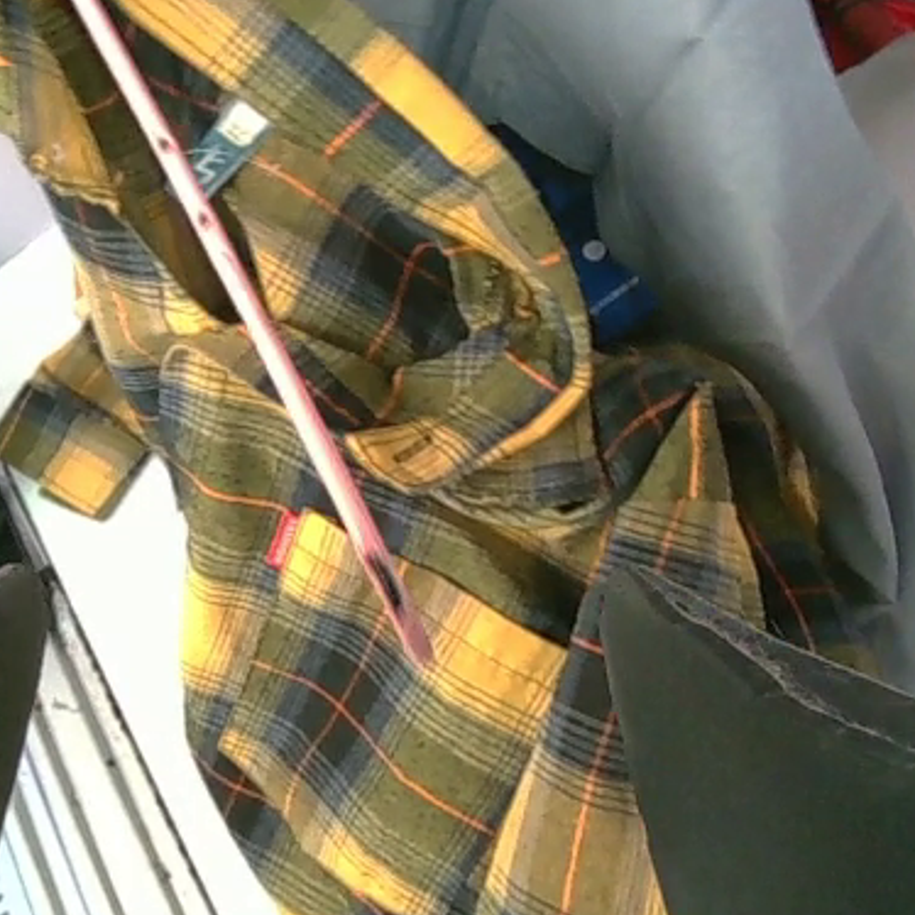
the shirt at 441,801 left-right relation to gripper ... right
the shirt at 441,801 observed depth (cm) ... 37.6
